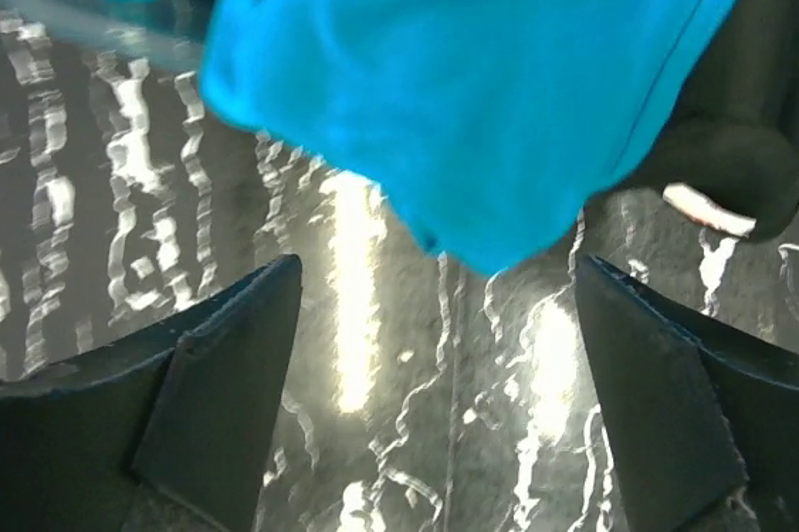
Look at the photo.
1. In the camera image, is the small white tag seen at (x=690, y=202) up or down from the teal cloth seen at (x=476, y=29)?
down
2. Which side should the small white tag seen at (x=690, y=202) be moved toward, right or left in this photo, to come in line with the gripper?
left
3. Is the teal cloth seen at (x=476, y=29) to the left of the tool center point of the end effector? True or false?
false
4. Is advancing the gripper 100 mm too little to take its fingertips up to the teal cloth seen at (x=476, y=29)? True or false?
false
